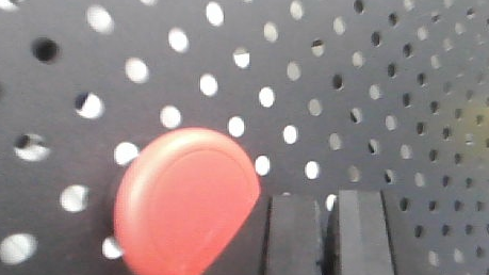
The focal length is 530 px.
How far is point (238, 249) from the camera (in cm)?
8.9
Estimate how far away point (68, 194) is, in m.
0.130
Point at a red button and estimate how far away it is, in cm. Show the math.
Position in the image: (185, 207)
Opposite edges: (128, 267), (232, 140)
Size in the image = √((232 − 128)² + (267 − 140)²) = 164 px
Actual size ≈ 4.1 cm
Distance from the camera = focal length × actual size ÷ size in the image = 530 × 4.1 ÷ 164 = 13.2 cm
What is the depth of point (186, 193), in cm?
13.5
